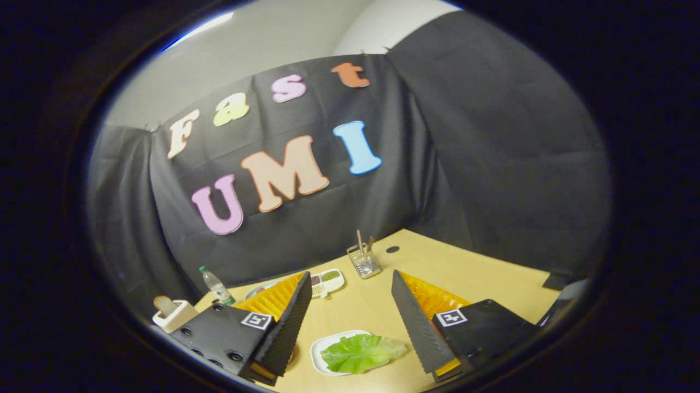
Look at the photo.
> What's the depth to the point at (x=332, y=218)?
approximately 886 mm
> Camera distance of the point at (x=480, y=133)?
approximately 621 mm
> Estimate the distance from the camera to the point at (x=262, y=103).
approximately 790 mm
> Between the point at (x=211, y=254) and the point at (x=371, y=275), which is nearer the lens?
the point at (x=371, y=275)
> Depth reading at the point at (x=441, y=135)?
approximately 862 mm
> Give an estimate of the distance between the point at (x=262, y=103) and the point at (x=431, y=138).
approximately 1034 mm
